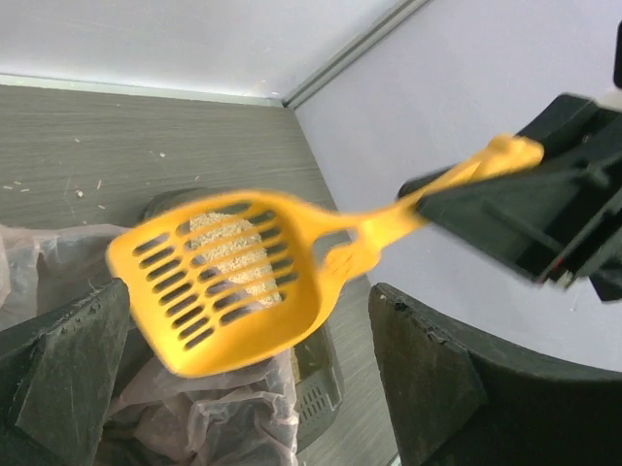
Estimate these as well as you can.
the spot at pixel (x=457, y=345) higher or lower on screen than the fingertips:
lower
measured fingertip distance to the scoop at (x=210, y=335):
12 cm
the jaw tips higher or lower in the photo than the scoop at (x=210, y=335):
higher
